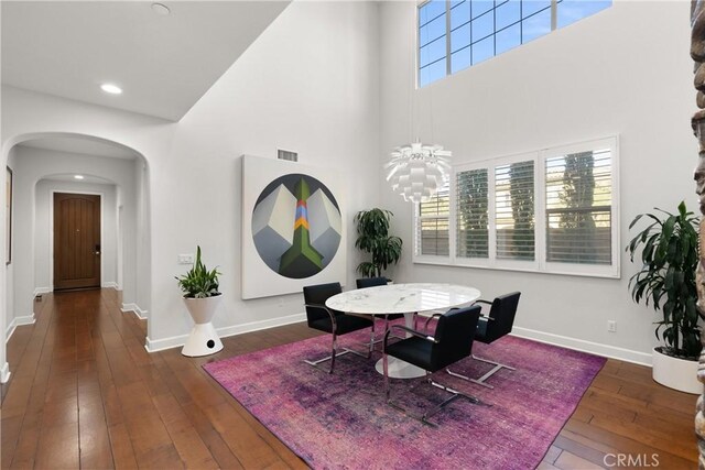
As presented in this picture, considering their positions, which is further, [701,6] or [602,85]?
[602,85]

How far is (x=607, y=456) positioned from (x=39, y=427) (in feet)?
12.4

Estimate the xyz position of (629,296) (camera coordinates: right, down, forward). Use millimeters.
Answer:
(2974, 662, 3629)

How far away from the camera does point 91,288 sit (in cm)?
812

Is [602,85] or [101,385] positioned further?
[602,85]

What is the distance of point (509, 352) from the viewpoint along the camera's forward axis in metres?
3.85

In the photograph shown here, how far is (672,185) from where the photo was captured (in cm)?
337

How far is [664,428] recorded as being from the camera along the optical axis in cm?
234

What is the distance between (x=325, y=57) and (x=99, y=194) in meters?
6.38

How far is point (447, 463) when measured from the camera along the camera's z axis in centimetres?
200

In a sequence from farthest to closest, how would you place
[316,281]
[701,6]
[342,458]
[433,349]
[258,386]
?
1. [316,281]
2. [258,386]
3. [433,349]
4. [342,458]
5. [701,6]

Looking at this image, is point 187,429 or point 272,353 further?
point 272,353

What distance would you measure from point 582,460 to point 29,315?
6.94 m

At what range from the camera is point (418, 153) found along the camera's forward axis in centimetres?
326

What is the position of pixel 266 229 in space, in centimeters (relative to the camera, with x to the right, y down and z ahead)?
(-123, -8, 480)

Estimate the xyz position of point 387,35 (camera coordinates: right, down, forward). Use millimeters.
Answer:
(657, -3774, 6398)

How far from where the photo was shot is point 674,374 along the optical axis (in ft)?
9.59

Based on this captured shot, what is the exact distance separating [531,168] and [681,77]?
61.1 inches

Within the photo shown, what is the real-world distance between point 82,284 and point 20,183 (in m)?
3.83

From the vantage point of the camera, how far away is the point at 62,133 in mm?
3408

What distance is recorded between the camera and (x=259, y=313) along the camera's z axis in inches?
191

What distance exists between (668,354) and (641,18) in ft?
11.2

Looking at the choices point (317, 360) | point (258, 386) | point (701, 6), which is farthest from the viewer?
point (317, 360)
